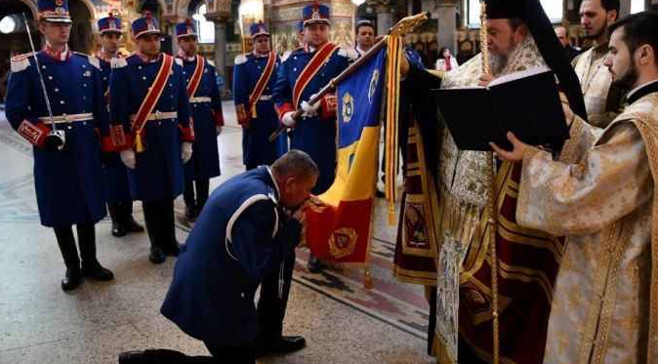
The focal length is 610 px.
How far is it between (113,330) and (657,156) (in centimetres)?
303

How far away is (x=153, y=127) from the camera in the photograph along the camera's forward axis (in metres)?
4.83

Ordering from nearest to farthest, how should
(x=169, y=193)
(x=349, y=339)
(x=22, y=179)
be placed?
(x=349, y=339) → (x=169, y=193) → (x=22, y=179)

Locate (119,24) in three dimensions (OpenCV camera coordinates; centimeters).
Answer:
(-185, -139, 546)

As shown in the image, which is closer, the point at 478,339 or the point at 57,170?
the point at 478,339

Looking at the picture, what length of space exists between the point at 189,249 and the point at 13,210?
4849mm

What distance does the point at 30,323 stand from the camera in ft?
12.3

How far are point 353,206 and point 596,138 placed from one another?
1.12m

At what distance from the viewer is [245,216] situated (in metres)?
2.51

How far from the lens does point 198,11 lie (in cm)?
2667

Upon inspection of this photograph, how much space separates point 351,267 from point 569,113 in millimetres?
2756

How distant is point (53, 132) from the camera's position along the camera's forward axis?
4.05 m

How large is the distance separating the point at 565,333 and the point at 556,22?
16205 mm

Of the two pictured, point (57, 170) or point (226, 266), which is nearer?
point (226, 266)

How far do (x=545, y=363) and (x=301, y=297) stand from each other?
6.83 feet

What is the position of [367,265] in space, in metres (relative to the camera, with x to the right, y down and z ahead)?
(0.18, 0.40, 2.88)

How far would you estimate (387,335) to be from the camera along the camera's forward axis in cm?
341

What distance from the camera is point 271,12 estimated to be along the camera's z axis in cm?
1850

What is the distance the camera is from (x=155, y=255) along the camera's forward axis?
4855 millimetres

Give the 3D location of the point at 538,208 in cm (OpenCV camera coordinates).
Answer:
(71, 9, 204)

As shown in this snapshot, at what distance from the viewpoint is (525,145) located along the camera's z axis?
6.75 ft

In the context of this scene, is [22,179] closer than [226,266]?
No

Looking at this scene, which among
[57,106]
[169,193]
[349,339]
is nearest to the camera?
[349,339]
